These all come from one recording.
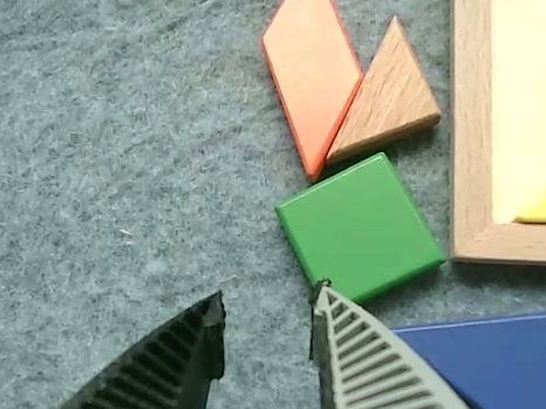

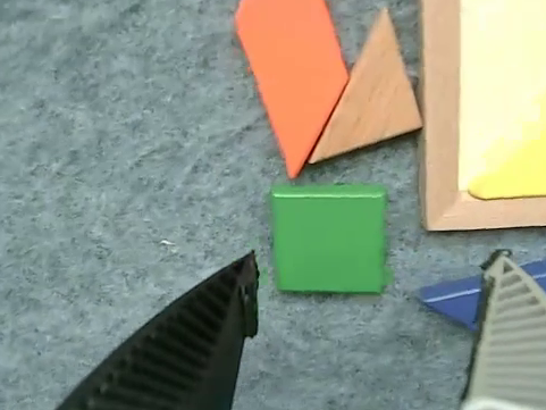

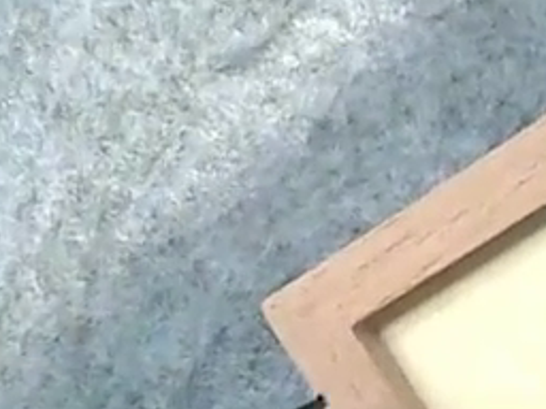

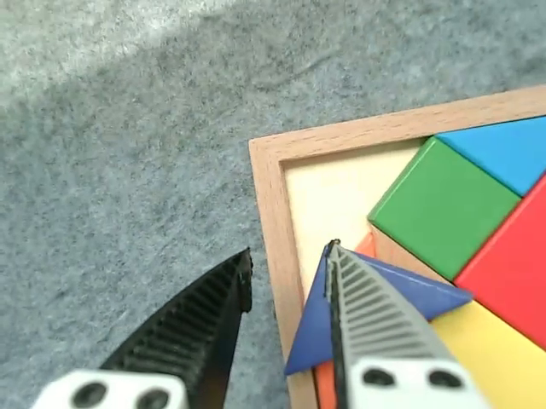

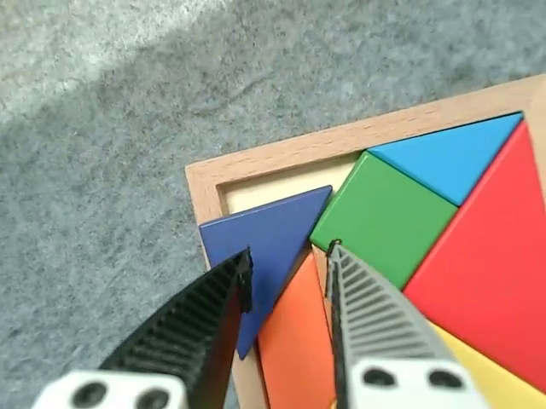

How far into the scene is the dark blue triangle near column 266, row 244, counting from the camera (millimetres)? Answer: 133
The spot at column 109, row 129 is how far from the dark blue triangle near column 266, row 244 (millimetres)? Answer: 79
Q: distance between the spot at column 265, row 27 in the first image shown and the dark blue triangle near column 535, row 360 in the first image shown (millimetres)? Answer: 128
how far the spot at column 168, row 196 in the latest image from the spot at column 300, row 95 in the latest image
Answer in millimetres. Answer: 63
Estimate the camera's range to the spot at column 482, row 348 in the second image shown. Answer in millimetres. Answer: 89
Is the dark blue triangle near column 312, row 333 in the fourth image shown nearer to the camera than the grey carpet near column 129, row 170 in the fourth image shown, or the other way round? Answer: dark blue triangle
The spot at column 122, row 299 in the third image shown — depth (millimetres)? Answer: 153
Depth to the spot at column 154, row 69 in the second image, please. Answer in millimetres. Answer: 154
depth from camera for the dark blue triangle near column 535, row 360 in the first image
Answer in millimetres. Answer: 131
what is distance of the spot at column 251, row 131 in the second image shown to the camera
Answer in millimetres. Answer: 158
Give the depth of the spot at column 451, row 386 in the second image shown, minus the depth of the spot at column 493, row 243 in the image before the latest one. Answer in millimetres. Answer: 59
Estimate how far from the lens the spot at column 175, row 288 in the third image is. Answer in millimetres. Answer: 150
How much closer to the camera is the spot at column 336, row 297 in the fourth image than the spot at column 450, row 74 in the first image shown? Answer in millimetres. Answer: 62
